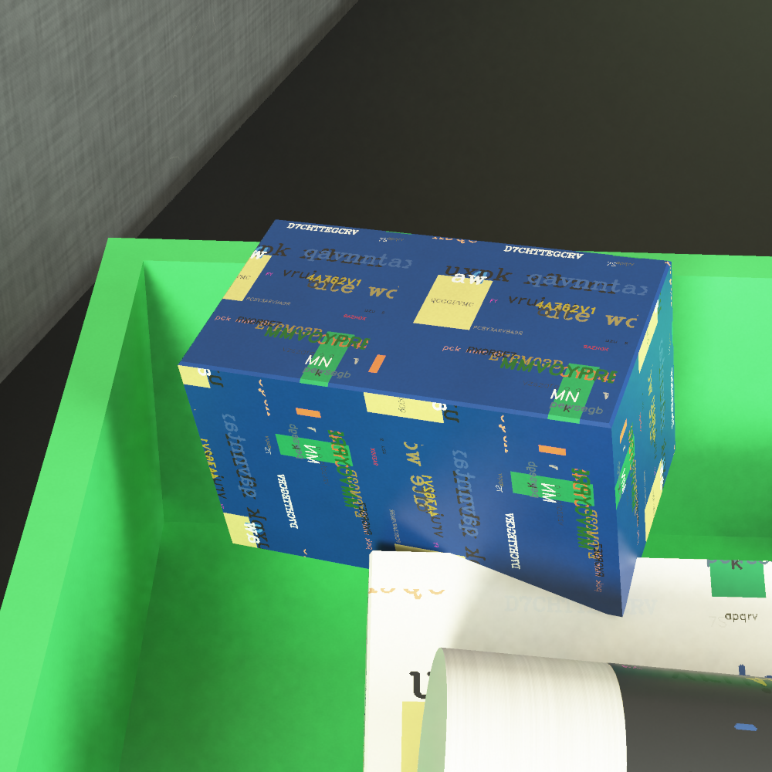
farther from lens, the box at 441,403 or pixel 121,273 ... Pixel 121,273.
viewer distance to pixel 604,321 ... 39 cm.
pixel 687,188 camera depth ... 80 cm.
farther from lens, pixel 533,647 or pixel 174,541 ... Pixel 174,541.
